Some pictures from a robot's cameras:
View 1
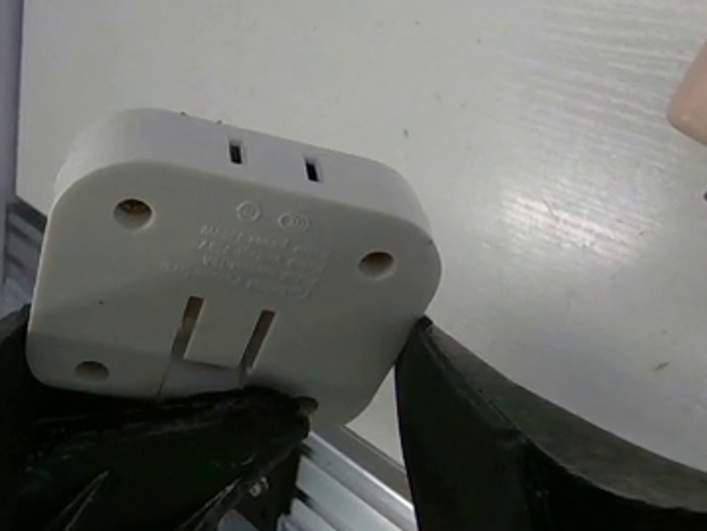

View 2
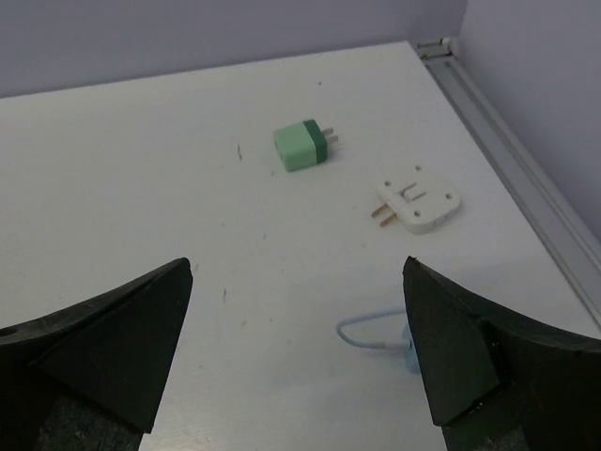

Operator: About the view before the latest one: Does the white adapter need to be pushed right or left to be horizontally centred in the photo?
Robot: Right.
